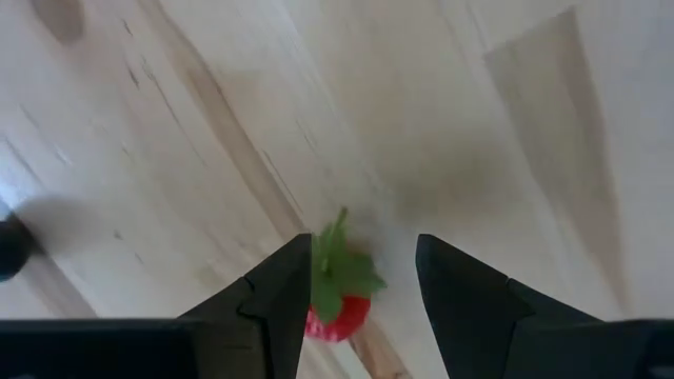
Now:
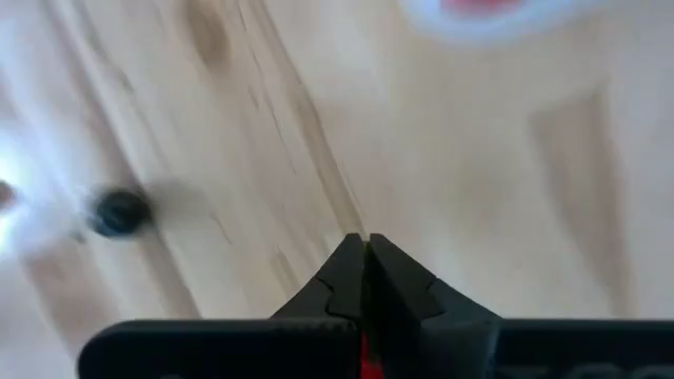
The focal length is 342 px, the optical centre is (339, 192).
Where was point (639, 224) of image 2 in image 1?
[628, 175]
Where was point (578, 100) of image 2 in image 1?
[547, 29]
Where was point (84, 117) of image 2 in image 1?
out of view
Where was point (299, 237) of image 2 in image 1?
[227, 245]
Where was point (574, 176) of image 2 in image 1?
[549, 127]
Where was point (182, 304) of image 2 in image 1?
hidden
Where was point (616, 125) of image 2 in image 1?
[595, 57]
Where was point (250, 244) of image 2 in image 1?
[168, 262]
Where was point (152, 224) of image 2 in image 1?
[41, 255]
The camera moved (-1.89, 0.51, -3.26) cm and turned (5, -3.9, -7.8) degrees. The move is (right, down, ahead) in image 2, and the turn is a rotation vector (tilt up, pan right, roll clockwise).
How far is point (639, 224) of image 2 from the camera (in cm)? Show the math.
In image 1: (628, 175)
Lens distortion: small
Without the rotation = (628, 175) rotated by (-5, 3.9, 7.8) degrees = (669, 248)
Shift in x = 669 - 639 = 30 px
Pixels from centre = 669 - 339 = 330 px
Depth = (focal length * move right - pixels from centre * move ahead) / shift = (342 * (-1.89) - 330 * (-3.26)) / 30 = (-646.38 - (-1075.8)) / 30 = 429.42 / 30 = 14.3 cm
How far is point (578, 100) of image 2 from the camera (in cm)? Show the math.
In image 1: (547, 29)
Lens distortion: small
Without the rotation = (547, 29) rotated by (-5, 3.9, 7.8) degrees = (591, 89)
Shift in x = 591 - 578 = 13 px
Pixels from centre = 591 - 339 = 252 px
Depth = (focal length * move right - pixels from centre * move ahead) / shift = (342 * (-1.89) - 252 * (-3.26)) / 13 = (-646.38 - (-821.52)) / 13 = 175.14 / 13 = 13.5 cm
